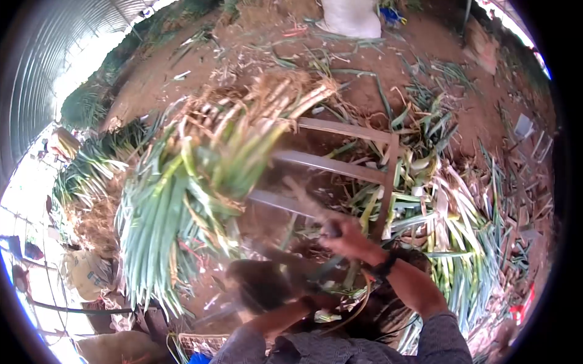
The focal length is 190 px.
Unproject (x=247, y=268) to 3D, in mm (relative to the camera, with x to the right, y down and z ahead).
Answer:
(-115, 231, 455)

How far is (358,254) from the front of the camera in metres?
0.36

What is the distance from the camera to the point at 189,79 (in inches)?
60.25

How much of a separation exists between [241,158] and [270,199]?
0.590 feet

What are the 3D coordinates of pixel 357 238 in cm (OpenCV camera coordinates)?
(13.9, 11.8, 36.6)

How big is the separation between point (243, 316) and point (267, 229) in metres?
0.51

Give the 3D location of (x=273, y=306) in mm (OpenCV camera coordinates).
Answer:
(-44, 346, 438)

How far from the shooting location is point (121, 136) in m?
1.22

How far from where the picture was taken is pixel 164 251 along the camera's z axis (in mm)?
476

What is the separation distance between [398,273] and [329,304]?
225mm

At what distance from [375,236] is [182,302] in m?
1.14

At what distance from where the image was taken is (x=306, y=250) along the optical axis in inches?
32.97

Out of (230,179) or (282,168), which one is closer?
(230,179)

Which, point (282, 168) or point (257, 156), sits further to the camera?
point (282, 168)

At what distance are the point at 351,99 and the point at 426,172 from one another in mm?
636

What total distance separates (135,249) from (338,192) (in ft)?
3.00

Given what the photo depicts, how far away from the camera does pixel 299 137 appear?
0.96m

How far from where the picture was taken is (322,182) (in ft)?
3.06

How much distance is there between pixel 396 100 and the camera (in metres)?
0.98

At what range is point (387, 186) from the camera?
55.3cm
